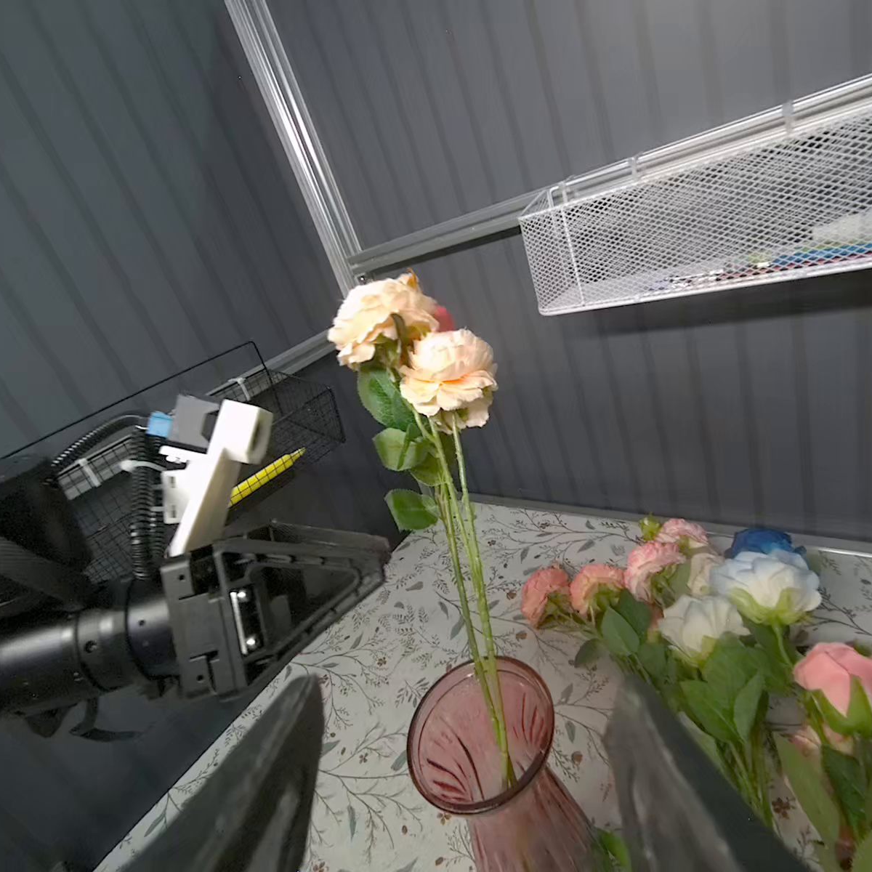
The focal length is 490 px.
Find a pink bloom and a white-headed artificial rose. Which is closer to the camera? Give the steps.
Pink bloom: pixel (655, 555), depth ≈ 55.8 cm
White-headed artificial rose: pixel (364, 325), depth ≈ 30.3 cm
Comparison: 30.3 < 55.8
Closer: white-headed artificial rose
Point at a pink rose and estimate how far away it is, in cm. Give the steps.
Location: (548, 579)
Edges: (523, 614), (559, 568)
Size in the image = √((559 − 523)² + (614 − 568)²) = 58 px
Physical size ≈ 7.1 cm
Distance = focal length × physical size ÷ size in the image = 490 × 7.1 ÷ 58 = 60.0 cm
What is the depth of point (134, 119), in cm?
64.2
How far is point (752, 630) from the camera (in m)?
0.44
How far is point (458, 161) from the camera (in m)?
0.68
